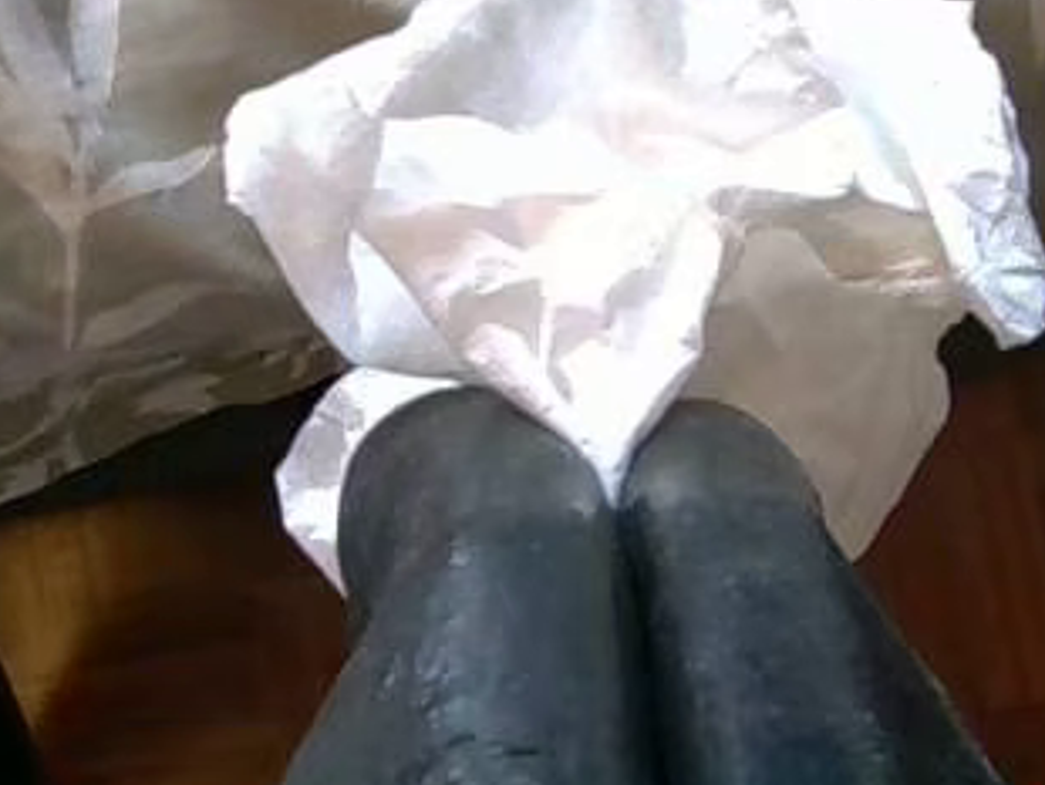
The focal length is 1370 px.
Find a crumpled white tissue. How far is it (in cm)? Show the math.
Pixel: (638, 183)
Opposite edges: (305, 312), (1024, 178)
Size in the image = sqrt((1024 - 305)^2 + (312 - 178)^2) = 731 px
Actual size ≈ 5.8 cm
Distance = focal length * actual size / size in the image = 1370 * 5.8 / 731 = 10.9 cm
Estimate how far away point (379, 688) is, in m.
0.06
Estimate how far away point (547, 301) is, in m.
0.10
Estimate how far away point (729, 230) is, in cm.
10.4
